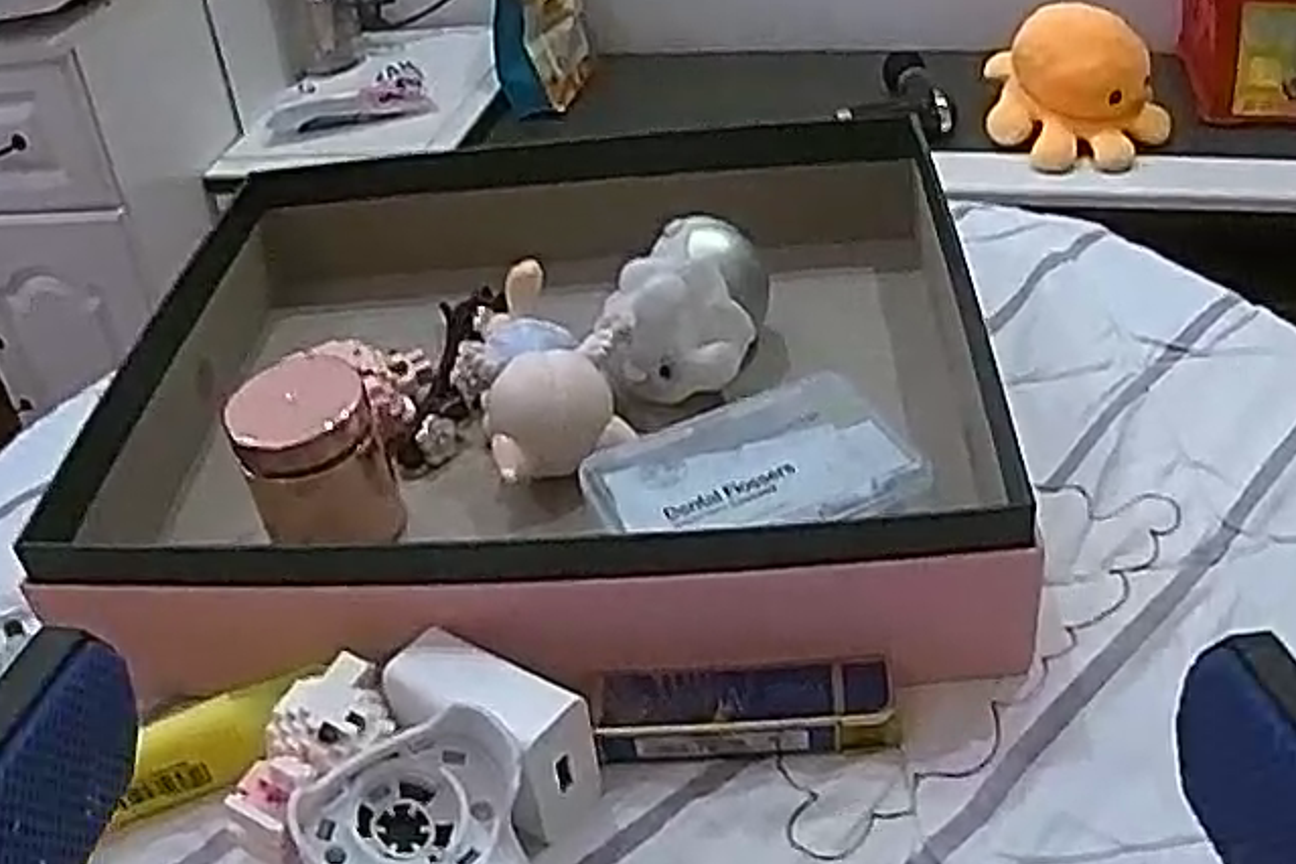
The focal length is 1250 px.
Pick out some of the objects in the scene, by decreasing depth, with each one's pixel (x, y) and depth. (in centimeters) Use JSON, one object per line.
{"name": "orange octopus plush", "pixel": [1073, 76], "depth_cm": 118.4}
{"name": "small plush doll", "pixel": [672, 329], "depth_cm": 41.4}
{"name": "pink and black box", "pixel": [149, 540], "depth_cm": 39.5}
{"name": "small plush doll", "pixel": [546, 410], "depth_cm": 38.8}
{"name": "pink jar", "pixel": [301, 430], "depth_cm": 35.7}
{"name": "yellow tube", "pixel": [199, 749], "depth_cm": 30.3}
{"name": "white power adapter", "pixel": [546, 725], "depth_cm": 28.1}

